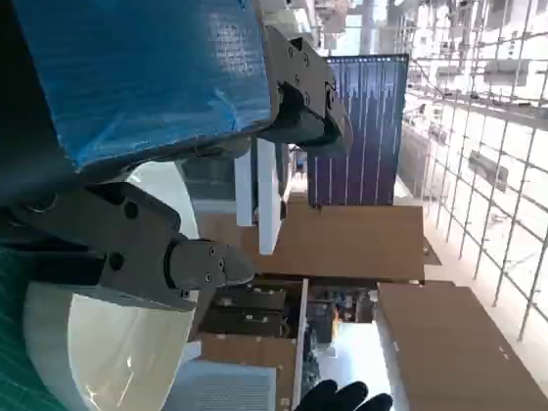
(1) Which of these two is further from the camera: pixel (324, 178), pixel (409, 246)?
Solution: Pixel (409, 246).
(2) Which of these two is further from the camera: pixel (82, 327), pixel (257, 180)?
Solution: Pixel (257, 180).
(3) Which of these two is further from the camera: pixel (545, 189), pixel (240, 194)?
Solution: Pixel (545, 189).
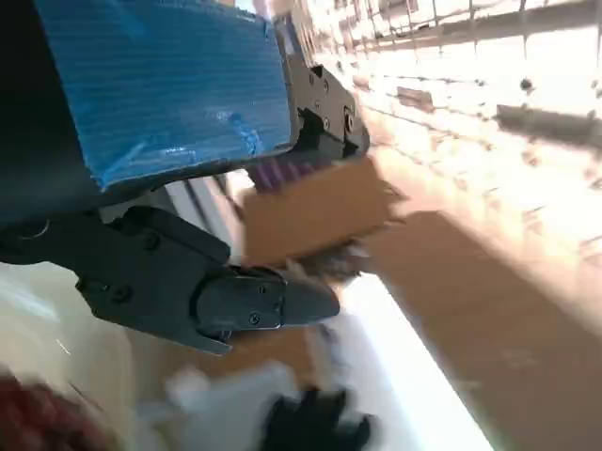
(4) Which of these two is further from the camera: pixel (321, 271), pixel (364, 300)?
Solution: Pixel (321, 271).
(5) Which of these two is further from the camera: pixel (263, 214), pixel (509, 222)?
Solution: Pixel (263, 214).
(6) Which of these two is further from the camera: pixel (380, 275), pixel (275, 371)?
Solution: Pixel (380, 275).
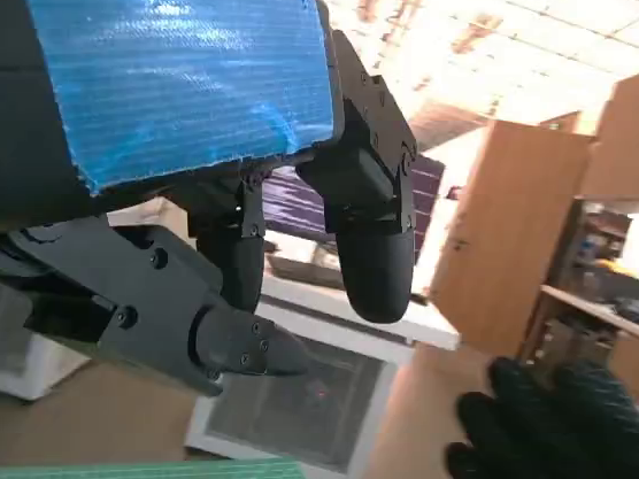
(7) Which of these two is further from the camera: pixel (415, 4), pixel (636, 209)?
Solution: Pixel (415, 4).
(8) Which of these two is further from the camera: pixel (443, 109), pixel (569, 175)?
Solution: Pixel (443, 109).
(9) Which of these two is further from the camera: pixel (575, 346), pixel (502, 160)?
Solution: Pixel (502, 160).
